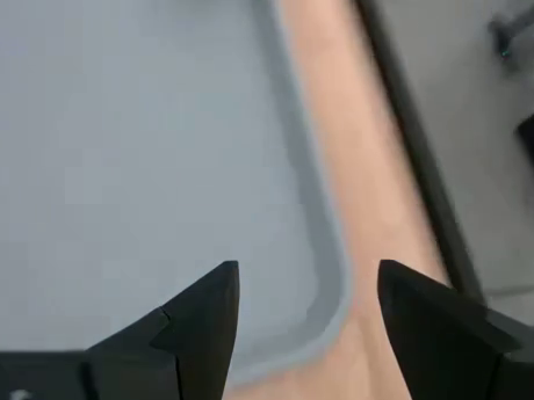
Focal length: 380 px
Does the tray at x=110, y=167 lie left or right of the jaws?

Left, judging by the image.

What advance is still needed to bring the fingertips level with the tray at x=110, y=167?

Roughly 16.3 cm.

